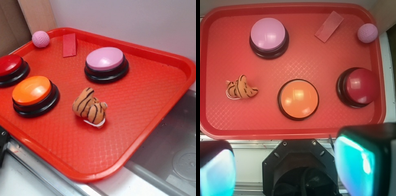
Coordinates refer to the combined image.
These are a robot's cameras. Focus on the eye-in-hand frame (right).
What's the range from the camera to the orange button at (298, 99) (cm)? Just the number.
25.9
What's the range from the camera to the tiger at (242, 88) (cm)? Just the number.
24.2
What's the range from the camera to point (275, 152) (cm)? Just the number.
27.2
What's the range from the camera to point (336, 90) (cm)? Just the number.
30.4
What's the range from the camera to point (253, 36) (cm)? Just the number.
26.1
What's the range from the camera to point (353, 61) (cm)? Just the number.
31.7
